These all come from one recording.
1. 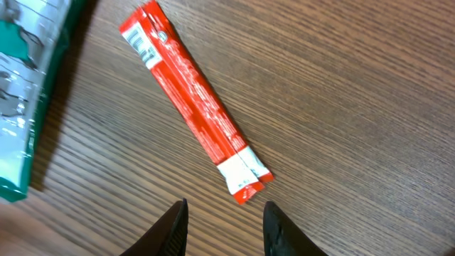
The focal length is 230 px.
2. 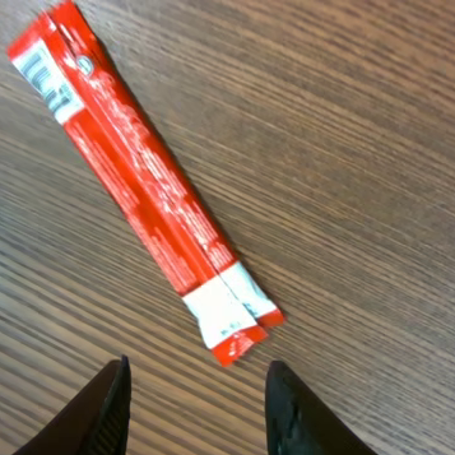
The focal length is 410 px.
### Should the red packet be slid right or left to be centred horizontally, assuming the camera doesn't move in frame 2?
Right

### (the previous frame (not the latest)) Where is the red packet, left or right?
Left

